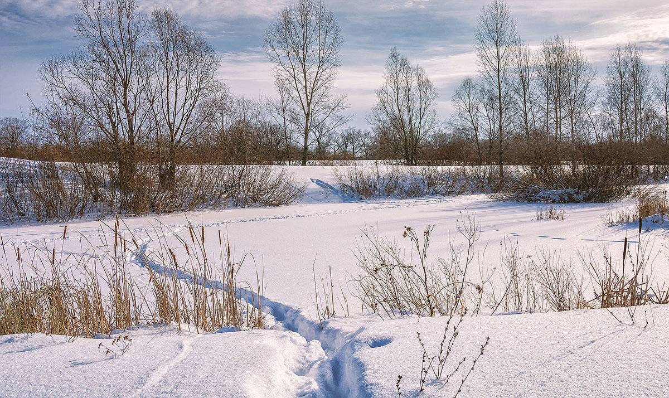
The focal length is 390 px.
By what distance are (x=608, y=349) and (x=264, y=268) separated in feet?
13.1

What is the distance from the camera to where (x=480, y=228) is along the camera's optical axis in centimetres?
748

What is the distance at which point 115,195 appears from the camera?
1076 centimetres

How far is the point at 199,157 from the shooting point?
1249cm

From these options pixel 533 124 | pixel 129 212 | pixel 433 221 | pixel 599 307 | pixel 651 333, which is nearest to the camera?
pixel 651 333

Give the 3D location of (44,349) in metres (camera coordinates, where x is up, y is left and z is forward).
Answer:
(-0.84, 1.62, 2.19)

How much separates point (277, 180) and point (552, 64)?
23.0 metres

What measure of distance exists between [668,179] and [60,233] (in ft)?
88.4

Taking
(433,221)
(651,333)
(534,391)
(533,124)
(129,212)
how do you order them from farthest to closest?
(533,124), (129,212), (433,221), (651,333), (534,391)

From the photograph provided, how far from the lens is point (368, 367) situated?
1827 millimetres

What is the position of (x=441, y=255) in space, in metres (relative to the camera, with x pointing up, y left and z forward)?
(-0.79, -1.49, 5.43)

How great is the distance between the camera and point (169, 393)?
1726 millimetres

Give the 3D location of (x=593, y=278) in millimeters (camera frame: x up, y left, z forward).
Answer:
(-825, -2669, 4031)

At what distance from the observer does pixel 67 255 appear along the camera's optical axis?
5973mm

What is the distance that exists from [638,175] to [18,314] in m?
16.8

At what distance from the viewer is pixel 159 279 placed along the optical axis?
327 centimetres

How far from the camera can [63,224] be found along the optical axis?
9586 millimetres

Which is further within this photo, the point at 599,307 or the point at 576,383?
the point at 599,307

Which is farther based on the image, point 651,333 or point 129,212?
point 129,212

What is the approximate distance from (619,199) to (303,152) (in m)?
16.5

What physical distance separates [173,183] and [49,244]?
4.85 m

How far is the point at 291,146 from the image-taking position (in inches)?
1163

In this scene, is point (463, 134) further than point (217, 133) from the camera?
Yes
